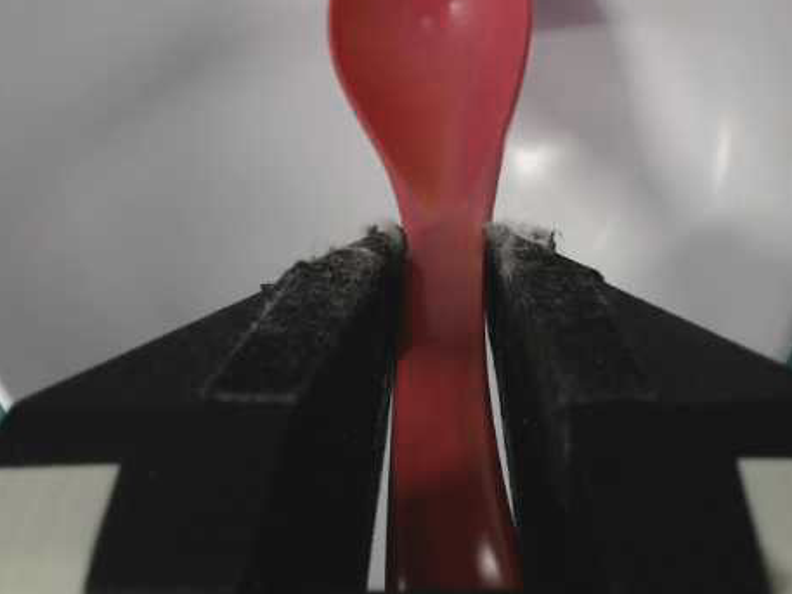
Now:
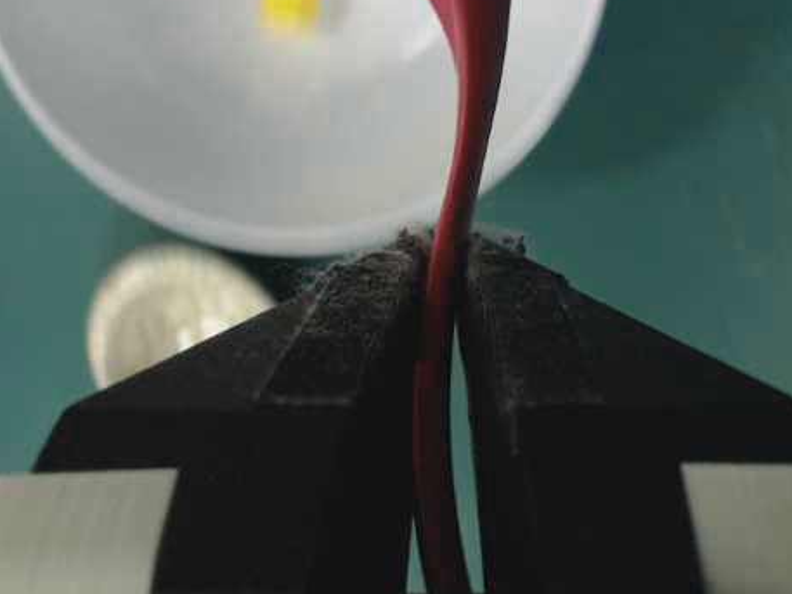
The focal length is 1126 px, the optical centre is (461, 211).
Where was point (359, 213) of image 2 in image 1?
hidden
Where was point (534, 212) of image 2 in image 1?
hidden
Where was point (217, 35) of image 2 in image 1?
[265, 262]
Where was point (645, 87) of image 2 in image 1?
out of view
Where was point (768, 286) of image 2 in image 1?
out of view
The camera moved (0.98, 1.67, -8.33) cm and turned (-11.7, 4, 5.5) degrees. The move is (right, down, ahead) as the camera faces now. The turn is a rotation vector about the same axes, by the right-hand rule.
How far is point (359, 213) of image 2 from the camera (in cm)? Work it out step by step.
In image 1: hidden, so can't triangulate
Depth ≈ 27.2 cm
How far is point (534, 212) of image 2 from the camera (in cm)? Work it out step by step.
In image 1: hidden, so can't triangulate
Depth ≈ 32.8 cm
